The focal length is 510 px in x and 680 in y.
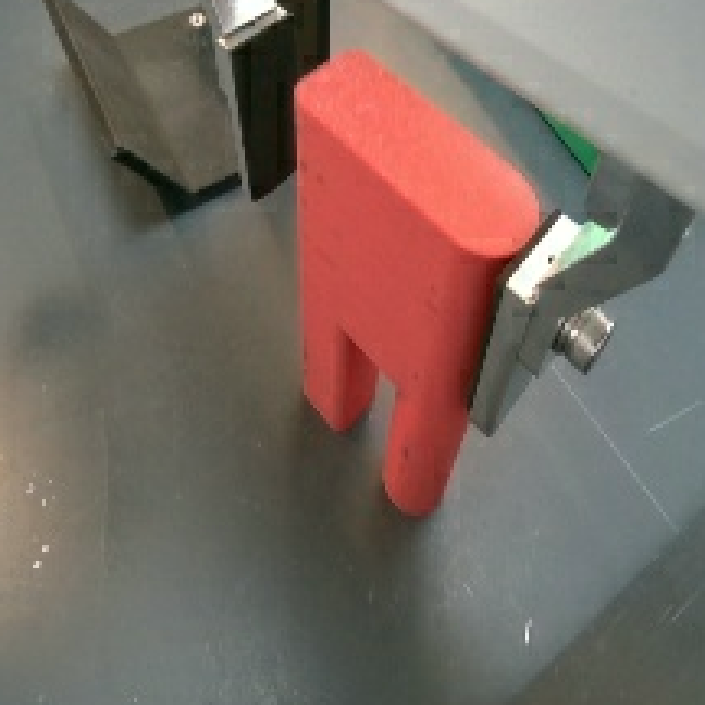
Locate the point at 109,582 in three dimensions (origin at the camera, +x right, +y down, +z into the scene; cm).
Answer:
(-8.2, 5.8, 16.7)

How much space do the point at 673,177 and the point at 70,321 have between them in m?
0.219

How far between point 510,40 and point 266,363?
0.151m

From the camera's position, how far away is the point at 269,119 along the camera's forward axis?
152 millimetres

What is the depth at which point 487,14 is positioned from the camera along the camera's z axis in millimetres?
77

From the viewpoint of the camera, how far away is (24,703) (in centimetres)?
15.0

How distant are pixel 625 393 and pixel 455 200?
0.465ft

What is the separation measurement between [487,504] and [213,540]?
9.9 cm

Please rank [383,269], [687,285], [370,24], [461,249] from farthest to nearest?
[370,24], [687,285], [383,269], [461,249]

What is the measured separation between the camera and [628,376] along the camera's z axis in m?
0.216

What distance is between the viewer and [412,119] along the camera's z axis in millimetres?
121

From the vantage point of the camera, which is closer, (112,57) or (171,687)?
(171,687)

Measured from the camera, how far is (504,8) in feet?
0.245

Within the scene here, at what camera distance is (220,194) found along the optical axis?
25.2cm

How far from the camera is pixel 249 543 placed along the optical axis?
6.93 inches

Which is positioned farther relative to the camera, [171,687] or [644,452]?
[644,452]

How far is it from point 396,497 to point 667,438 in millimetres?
113

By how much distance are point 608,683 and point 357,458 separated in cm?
9.6

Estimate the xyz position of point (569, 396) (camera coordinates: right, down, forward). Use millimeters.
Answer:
(89, 14, 210)

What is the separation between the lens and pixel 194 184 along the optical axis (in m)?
0.245

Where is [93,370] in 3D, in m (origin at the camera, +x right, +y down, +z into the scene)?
(-0.105, 0.005, 0.204)

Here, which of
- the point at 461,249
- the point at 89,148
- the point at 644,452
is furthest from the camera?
the point at 89,148

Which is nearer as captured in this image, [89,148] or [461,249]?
[461,249]
